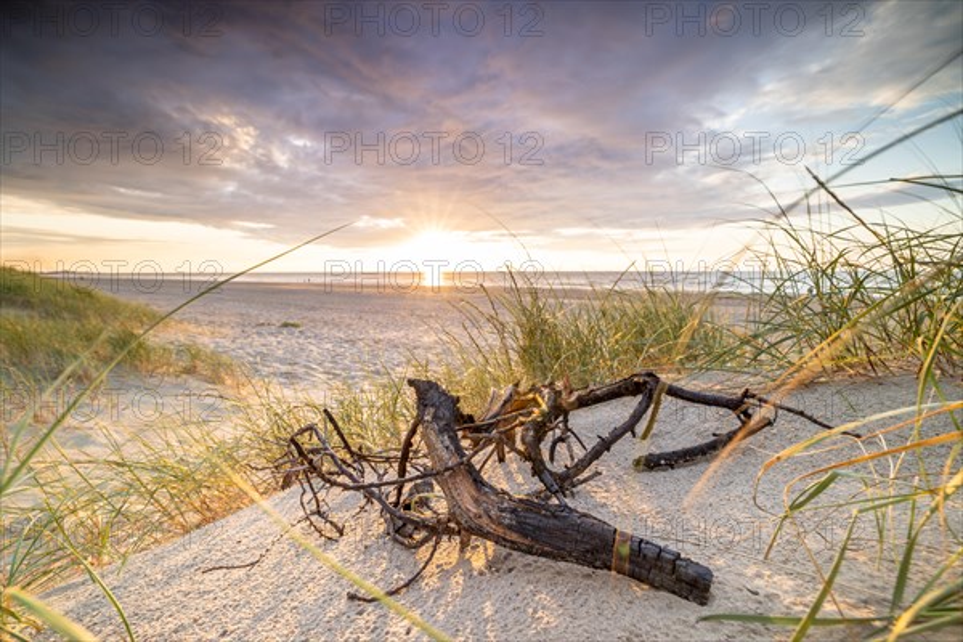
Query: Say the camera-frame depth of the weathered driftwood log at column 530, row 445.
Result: about 1.253 meters
